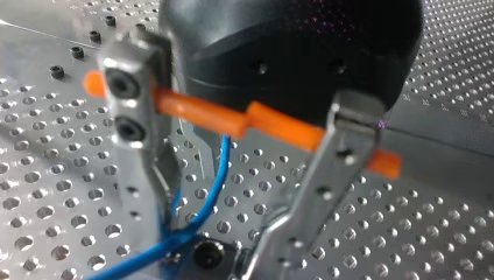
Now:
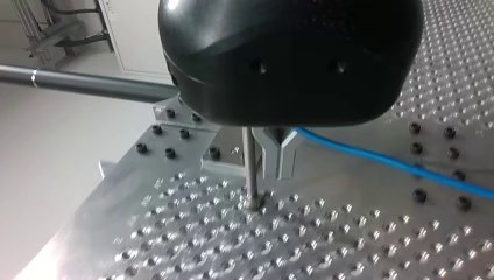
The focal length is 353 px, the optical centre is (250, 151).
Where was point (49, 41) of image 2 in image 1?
out of view
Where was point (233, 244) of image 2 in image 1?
out of view
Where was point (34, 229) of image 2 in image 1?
out of view
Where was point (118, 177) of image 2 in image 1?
out of view
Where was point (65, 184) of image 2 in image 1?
out of view
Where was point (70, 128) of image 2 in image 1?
out of view
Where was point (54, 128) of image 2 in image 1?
out of view
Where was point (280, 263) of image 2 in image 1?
out of view
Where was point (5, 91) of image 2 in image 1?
out of view
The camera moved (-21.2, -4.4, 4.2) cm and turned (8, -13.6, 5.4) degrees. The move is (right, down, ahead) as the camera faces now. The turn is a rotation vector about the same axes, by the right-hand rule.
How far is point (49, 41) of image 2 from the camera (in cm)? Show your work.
In image 1: out of view, so can't triangulate
Depth ≈ 190.7 cm
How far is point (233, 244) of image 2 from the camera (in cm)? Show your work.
In image 1: out of view, so can't triangulate
Depth ≈ 24.7 cm
